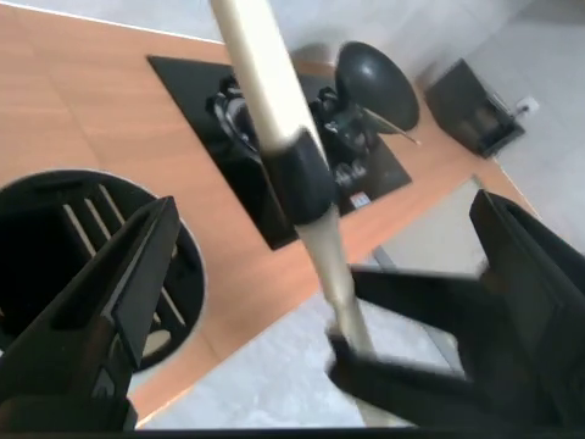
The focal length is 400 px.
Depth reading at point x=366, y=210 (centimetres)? 81.1
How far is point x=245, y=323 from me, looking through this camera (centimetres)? 50.1
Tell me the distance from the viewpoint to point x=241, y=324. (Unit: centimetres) 49.7
